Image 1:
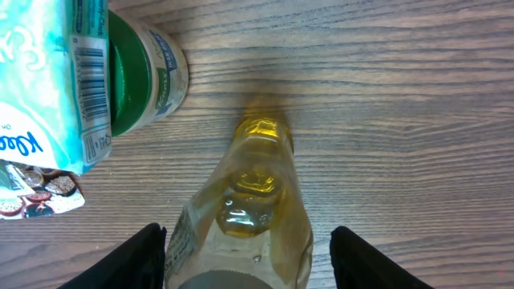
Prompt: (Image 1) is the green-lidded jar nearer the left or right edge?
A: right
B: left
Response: B: left

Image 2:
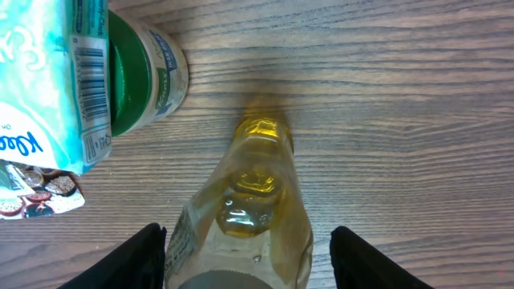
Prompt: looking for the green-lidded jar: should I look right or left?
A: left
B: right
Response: A: left

